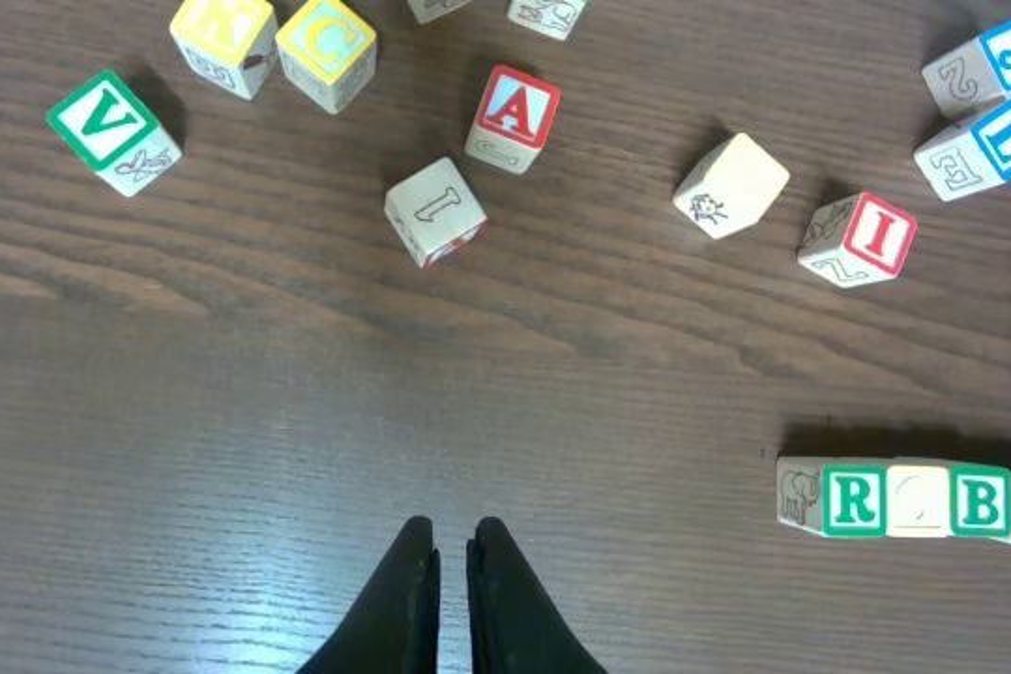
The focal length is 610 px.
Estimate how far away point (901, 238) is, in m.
0.27
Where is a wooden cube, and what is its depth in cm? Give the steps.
Location: (858, 242)
Endpoints: (837, 283), (879, 199)
Size in pixels = sqrt((879 - 837)^2 + (283 - 199)^2) = 94 px
True size: about 4.0 cm
Depth = focal length * true size / size in pixels = 610 * 4.0 / 94 = 26.0 cm
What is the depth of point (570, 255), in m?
0.28
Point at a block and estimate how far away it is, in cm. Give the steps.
Location: (103, 122)
Endpoints: (86, 161), (146, 106)
Size in pixels = sqrt((146 - 86)^2 + (161 - 106)^2) = 81 px
True size: about 3.0 cm
Depth = focal length * true size / size in pixels = 610 * 3.0 / 81 = 22.6 cm
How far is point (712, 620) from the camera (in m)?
0.27
